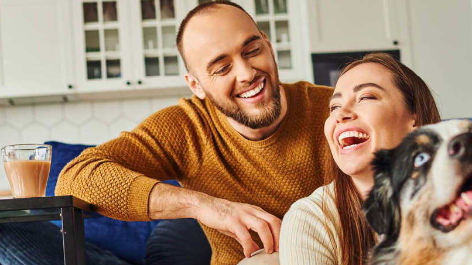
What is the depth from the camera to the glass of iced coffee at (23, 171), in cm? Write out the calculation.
Edges: (26, 144), (26, 198)
Real size across the line of sight ~ 13.6 cm
Size in the image = 198 - 144 = 54 px
Focal length ~ 520 px
Depth = focal length * real size / size in the image = 520 * 13.6 / 54 = 131.0 cm
